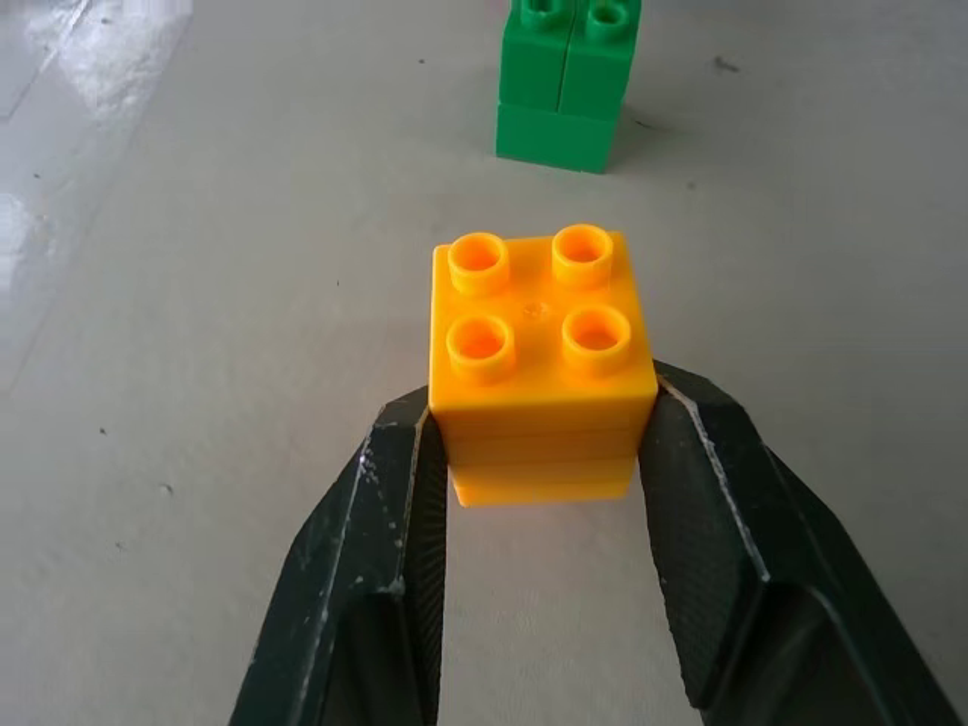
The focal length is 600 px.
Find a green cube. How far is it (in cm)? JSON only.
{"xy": [533, 135], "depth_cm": 15.7}
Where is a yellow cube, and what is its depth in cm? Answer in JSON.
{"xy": [542, 374], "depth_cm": 8.6}
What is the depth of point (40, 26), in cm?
18.3
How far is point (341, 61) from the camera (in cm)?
17.9
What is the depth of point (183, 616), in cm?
11.2
